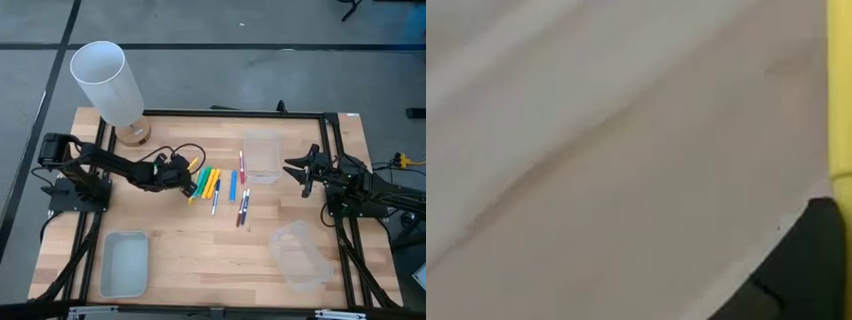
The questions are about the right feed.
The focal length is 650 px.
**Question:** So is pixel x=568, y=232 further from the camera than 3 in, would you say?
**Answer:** yes

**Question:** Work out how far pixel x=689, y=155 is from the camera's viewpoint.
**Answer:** 155 mm

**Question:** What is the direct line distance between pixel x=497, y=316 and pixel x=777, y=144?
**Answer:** 74 mm

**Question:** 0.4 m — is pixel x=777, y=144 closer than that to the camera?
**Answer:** yes

